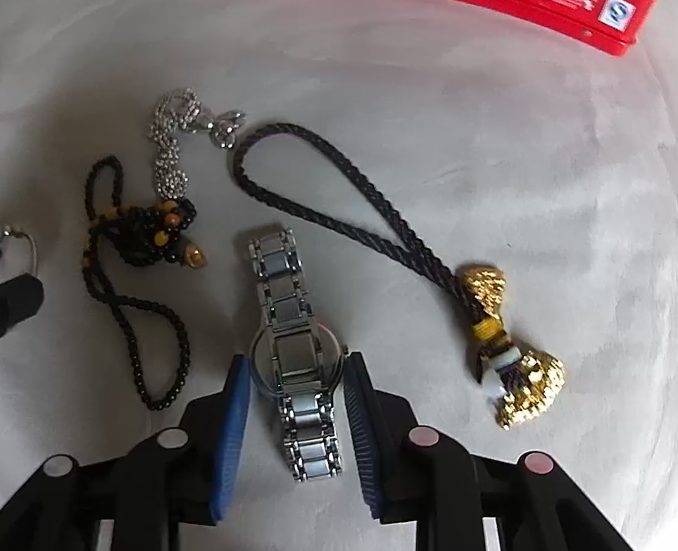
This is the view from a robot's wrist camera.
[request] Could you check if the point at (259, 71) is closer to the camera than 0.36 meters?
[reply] yes
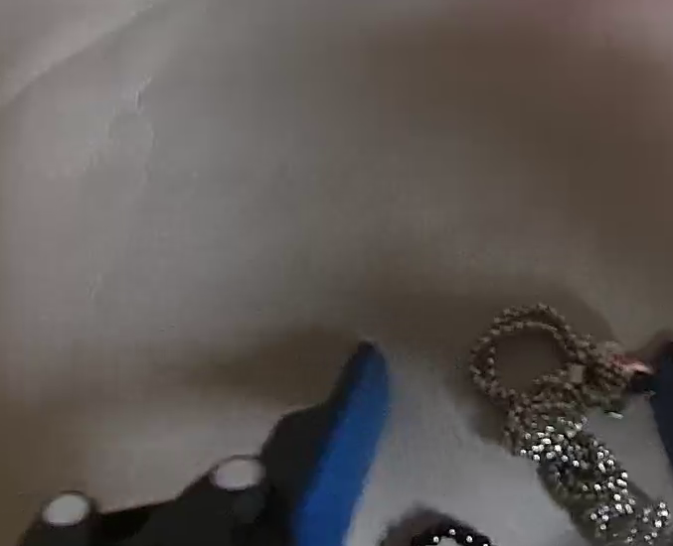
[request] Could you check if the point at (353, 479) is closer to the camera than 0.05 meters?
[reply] no
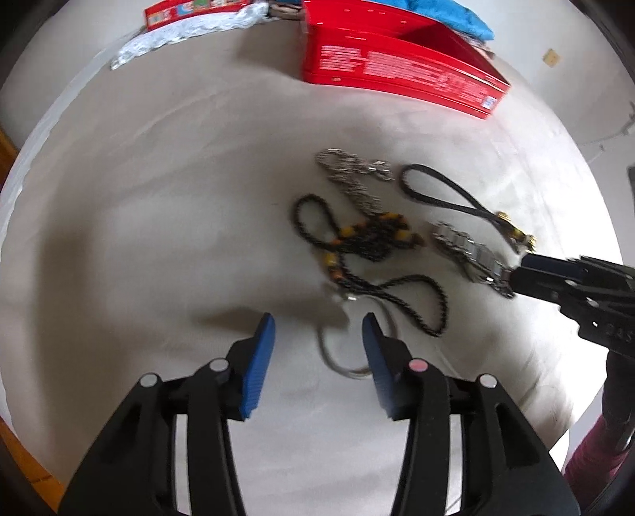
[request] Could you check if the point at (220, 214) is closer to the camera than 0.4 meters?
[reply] yes
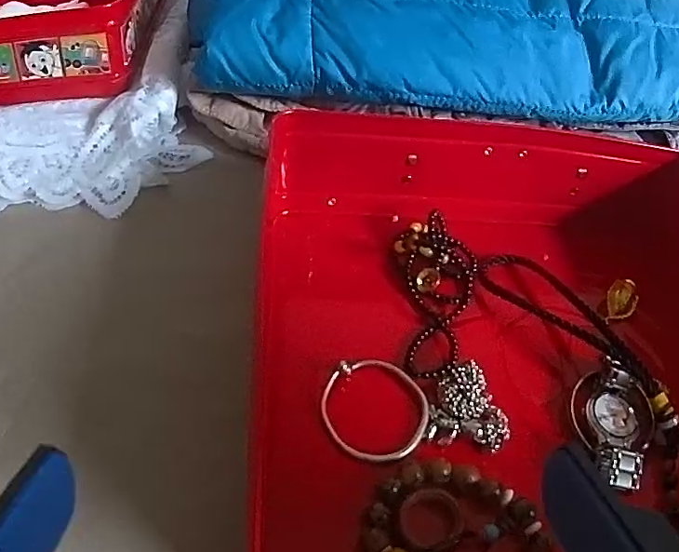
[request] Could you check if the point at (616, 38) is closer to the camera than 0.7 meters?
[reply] yes
